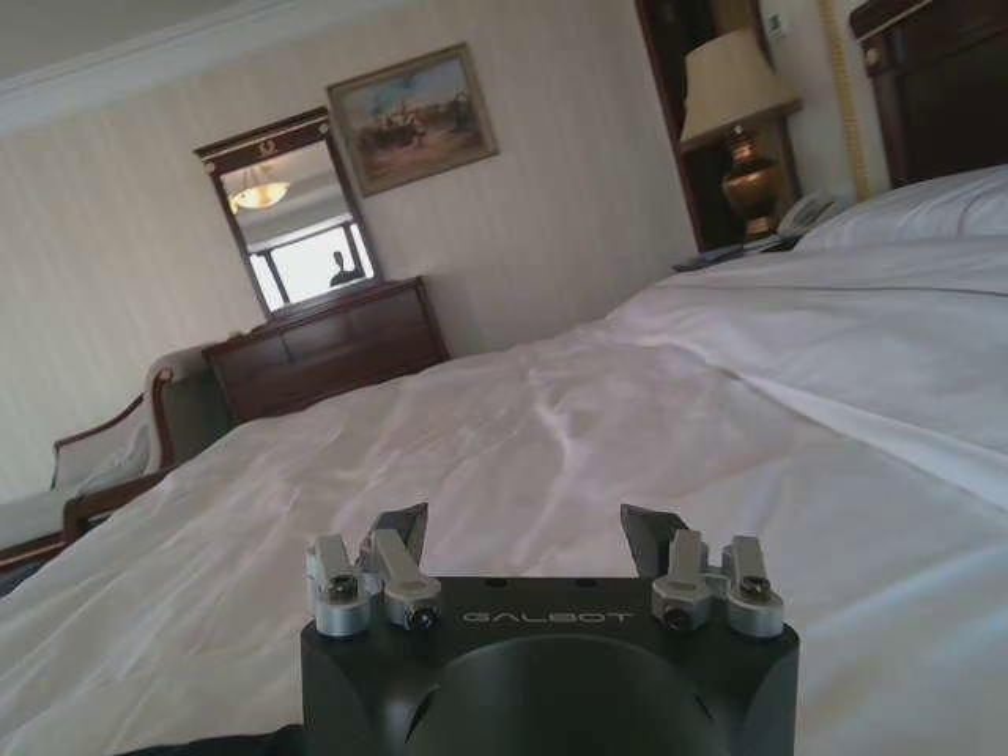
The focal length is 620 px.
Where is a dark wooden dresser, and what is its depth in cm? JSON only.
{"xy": [375, 334], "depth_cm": 309.7}
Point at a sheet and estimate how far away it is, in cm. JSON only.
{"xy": [799, 400], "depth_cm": 60.8}
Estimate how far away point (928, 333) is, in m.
0.551
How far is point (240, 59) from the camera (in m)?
3.283
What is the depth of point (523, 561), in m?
0.526
